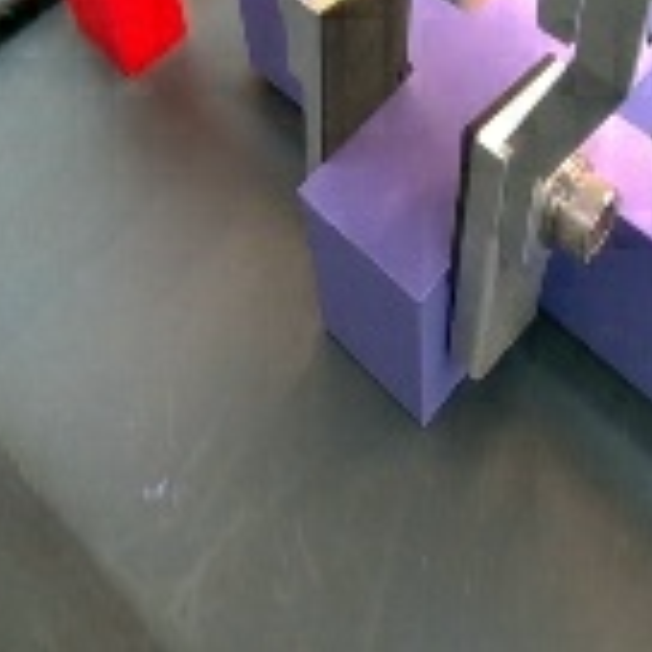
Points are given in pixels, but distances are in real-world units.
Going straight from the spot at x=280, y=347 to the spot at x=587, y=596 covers 0.073 m.
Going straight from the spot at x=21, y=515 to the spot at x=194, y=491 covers 0.031 m.
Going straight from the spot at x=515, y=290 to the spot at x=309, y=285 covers 0.049 m.
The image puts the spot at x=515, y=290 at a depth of 0.141 m.
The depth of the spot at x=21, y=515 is 0.134 m.
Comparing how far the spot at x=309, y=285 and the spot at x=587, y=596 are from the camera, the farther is the spot at x=309, y=285.
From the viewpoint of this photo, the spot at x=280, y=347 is 0.162 m away.
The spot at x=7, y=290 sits 0.180 m from the camera.
